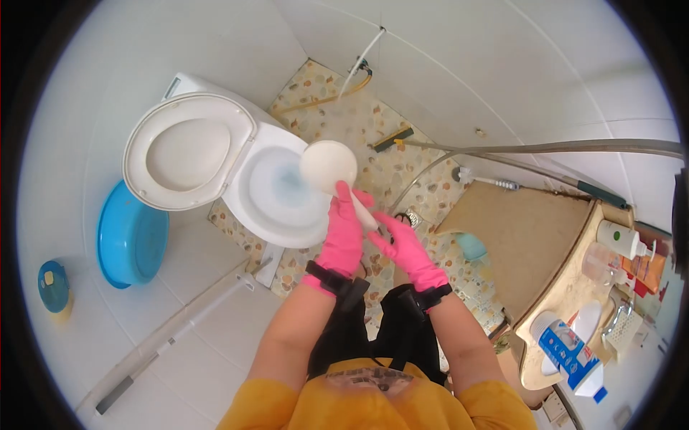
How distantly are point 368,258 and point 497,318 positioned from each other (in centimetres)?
97.6

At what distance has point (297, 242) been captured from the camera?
0.710 metres

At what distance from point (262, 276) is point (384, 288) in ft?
2.295

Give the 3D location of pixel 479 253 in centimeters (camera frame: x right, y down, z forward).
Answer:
(54.1, 12.4, 84.1)

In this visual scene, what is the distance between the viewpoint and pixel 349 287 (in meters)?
0.371

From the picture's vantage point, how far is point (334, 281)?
35.8 centimetres

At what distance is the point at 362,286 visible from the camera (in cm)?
38.5

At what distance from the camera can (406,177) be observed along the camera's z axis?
1.027 meters

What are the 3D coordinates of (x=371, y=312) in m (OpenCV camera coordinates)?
(0.095, 0.499, 1.184)

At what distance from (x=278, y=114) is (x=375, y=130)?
50.9 cm

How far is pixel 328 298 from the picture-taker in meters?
0.351

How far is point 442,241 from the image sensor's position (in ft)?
3.541

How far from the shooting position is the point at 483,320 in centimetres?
115.4

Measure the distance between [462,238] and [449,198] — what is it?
243mm

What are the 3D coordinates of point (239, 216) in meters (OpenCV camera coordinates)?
(-0.413, -0.032, 0.718)

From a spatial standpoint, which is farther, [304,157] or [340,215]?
[340,215]

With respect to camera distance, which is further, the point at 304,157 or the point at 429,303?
the point at 429,303

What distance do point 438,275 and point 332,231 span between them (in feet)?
0.687

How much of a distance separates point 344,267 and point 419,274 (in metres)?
0.138

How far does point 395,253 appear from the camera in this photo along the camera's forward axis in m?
0.416
